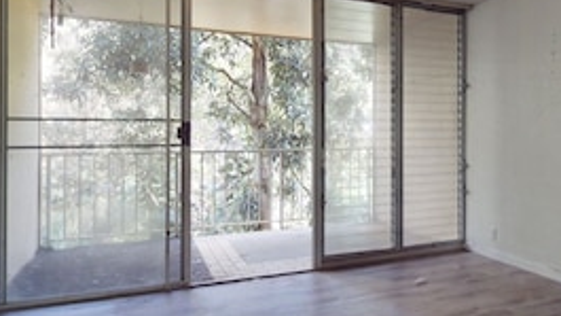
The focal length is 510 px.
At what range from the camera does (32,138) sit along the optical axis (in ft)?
12.7

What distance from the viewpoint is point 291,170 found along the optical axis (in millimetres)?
7093

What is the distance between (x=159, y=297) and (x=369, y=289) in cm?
150

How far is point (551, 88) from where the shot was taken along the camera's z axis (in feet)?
12.3

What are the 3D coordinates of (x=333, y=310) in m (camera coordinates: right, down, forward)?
(0.37, 1.00, 3.27)

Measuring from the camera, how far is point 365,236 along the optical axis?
180 inches

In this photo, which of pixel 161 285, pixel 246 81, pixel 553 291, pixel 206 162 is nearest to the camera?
pixel 553 291

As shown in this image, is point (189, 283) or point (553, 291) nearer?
point (553, 291)

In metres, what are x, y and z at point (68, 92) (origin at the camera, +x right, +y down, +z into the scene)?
(-1.38, -0.43, 3.86)

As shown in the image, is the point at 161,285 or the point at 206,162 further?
the point at 206,162

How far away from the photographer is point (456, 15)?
15.8 feet

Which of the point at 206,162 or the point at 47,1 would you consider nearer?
the point at 47,1

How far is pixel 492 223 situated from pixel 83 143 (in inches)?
135

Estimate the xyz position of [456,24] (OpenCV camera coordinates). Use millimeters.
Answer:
(1772, -1322, 4843)

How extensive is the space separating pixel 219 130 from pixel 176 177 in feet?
13.8

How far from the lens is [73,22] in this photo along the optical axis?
3.85 m

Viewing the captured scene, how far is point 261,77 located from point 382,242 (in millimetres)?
3913

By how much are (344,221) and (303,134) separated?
10.1 ft

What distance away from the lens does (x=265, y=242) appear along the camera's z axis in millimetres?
5675

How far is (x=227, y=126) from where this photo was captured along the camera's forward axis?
8.18m

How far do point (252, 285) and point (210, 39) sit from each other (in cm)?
509

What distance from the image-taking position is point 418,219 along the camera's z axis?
4.71 meters

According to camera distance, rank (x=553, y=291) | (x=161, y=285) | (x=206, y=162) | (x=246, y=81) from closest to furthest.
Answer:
(x=553, y=291)
(x=161, y=285)
(x=206, y=162)
(x=246, y=81)
